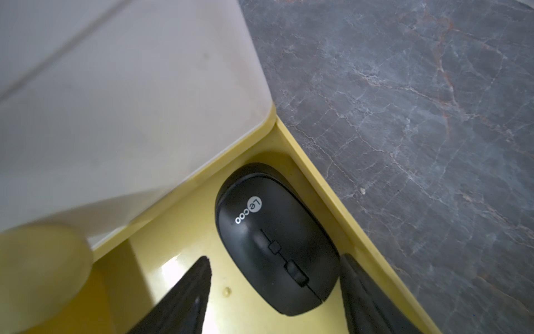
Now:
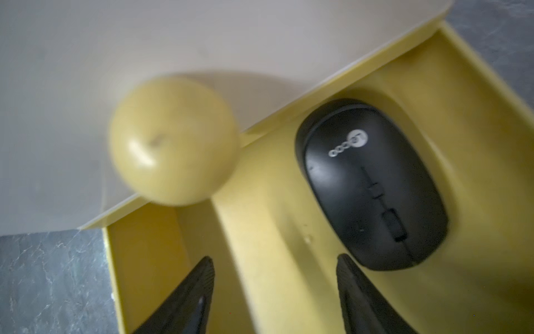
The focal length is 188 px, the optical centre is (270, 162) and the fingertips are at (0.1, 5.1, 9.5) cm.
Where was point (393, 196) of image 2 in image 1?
[290, 249]
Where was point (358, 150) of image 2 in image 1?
[256, 214]
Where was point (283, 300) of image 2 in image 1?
out of view
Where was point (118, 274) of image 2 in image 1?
out of view
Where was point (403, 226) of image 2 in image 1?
[303, 273]
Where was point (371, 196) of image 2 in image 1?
[272, 252]
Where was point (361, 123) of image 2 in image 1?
[257, 190]
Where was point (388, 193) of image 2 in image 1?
[285, 248]
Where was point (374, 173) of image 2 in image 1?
[271, 233]
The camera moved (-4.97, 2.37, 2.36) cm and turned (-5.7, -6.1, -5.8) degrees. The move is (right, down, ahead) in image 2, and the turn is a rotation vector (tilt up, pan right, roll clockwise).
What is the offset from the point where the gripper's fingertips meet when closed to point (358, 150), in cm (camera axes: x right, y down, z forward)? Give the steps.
Match in image 1: (256, 214)
Lens distortion: small
Corrected for the turn = (256, 214) rotated by (5.7, 6.1, 5.8) degrees = (272, 194)
Parallax in x = 272 - 358 = -86 px
Pixels from centre = 272 - 270 = 2 px
Depth = (focal length * move right - pixels from centre * move ahead) / parallax = (188 * (-4.97) - 2 * 2.36) / (-86) = (-934.36 - 4.72) / (-86) = -939.08 / (-86) = 10.9 cm
Right of the camera = (x - centre x) * depth / focal length = (358 - 270) * 10.9 / 188 = 5.1 cm
Down from the camera = (y - centre y) * depth / focal length = (150 - 162) * 10.9 / 188 = -0.7 cm
Offset = (right, down, depth) - fingertips = (5.1, -0.7, 10.9) - (0.1, 5.1, 9.5) = (5.0, -5.8, 1.4) cm
Would closing now pinch that exact spot? no
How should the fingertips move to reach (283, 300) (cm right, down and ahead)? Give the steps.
Match in image 1: out of view, so can't triangulate
Depth ~ 12.6 cm
Right of the camera ~ 0.9 cm
Down from the camera ~ 8.7 cm
Offset = (right, down, depth) - fingertips = (0.9, 8.7, 12.6) - (0.1, 5.1, 9.5) = (0.8, 3.6, 3.1) cm
Would closing now pinch that exact spot? no
